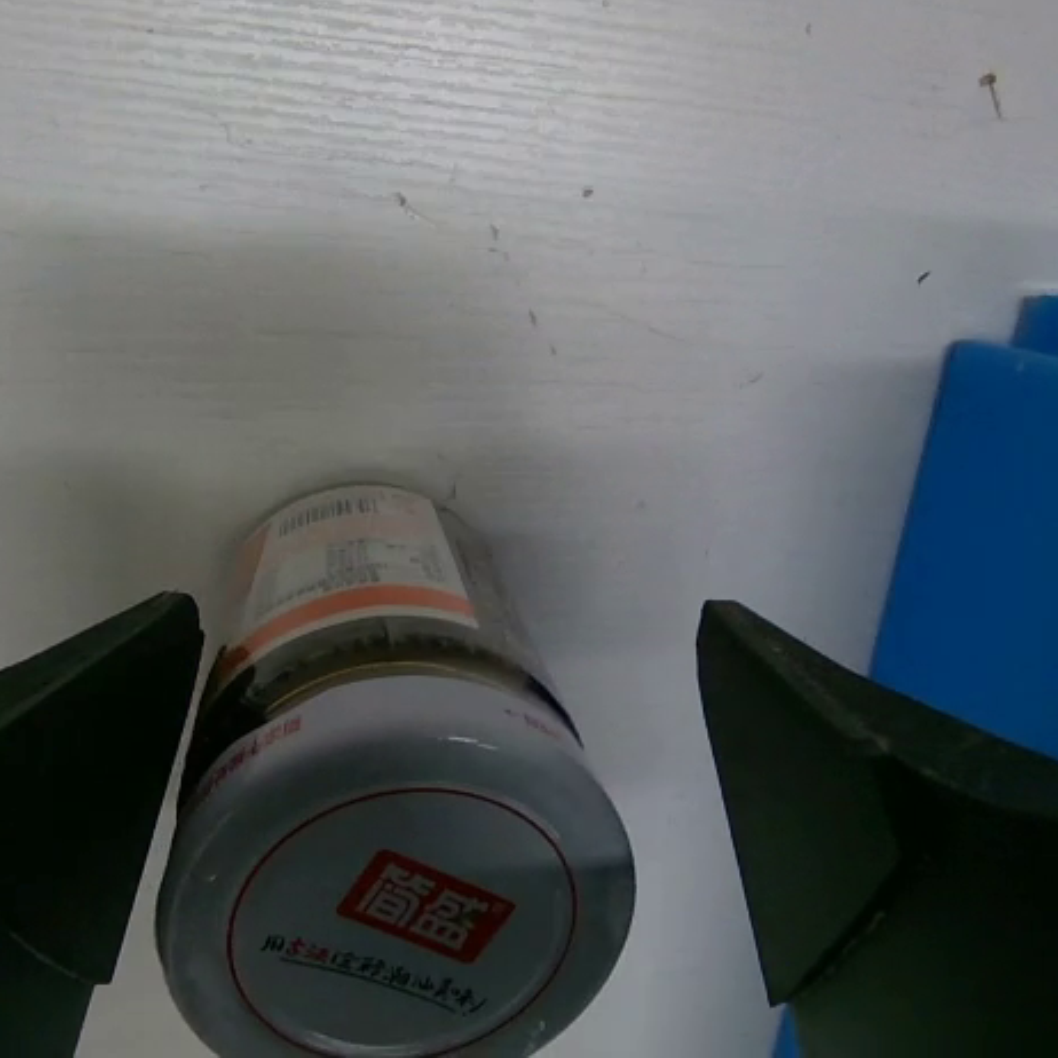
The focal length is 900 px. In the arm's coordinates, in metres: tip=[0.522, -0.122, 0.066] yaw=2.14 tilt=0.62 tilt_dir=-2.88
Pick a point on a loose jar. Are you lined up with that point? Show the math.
Loose jar: at (401, 853)
Going straight down, the gripper lands at: (442, 618)
Error right in the picture: about -0.013 m
Error up in the picture: about -0.011 m
Picture right, in the arm's axes = (cos(yaw), sin(yaw)) = (cos(2.14), sin(2.14)) = (-0.539, 0.842)
Picture up, in the arm's axes = (-sin(yaw), cos(yaw)) = (-0.842, -0.539)
Move = error right * picture right + error up * picture up = -0.013 * (-0.539, 0.842) + (-0.011) * (-0.842, -0.539) = (0.016, -0.005) m
Goal = tip + move = (0.522, -0.122) + (0.016, -0.005) = (0.538, -0.127) m
Length of the move = sqrt(0.016^2 + (-0.005)^2) = 0.017 m
Lined up (within 0.02 m)? 0.017 < 0.02, so yes
